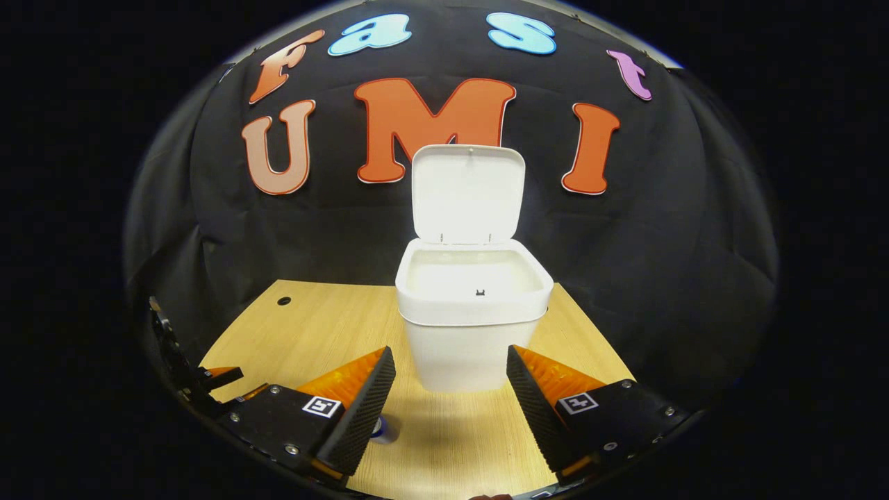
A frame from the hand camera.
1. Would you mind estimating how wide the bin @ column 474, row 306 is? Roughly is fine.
Around 20 centimetres.
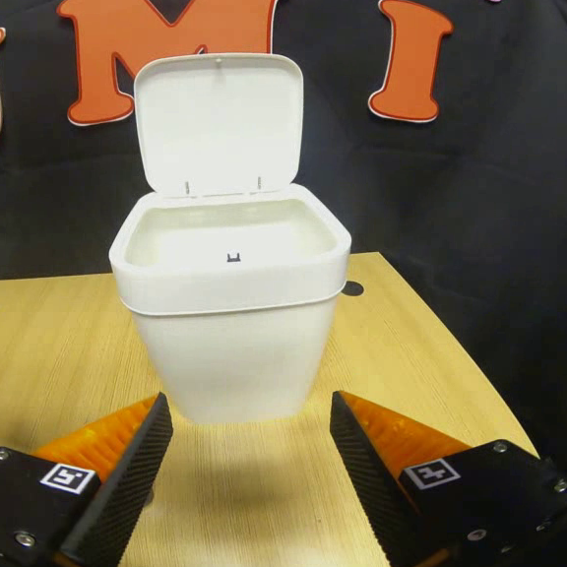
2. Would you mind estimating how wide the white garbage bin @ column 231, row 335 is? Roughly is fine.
Around 20 centimetres.
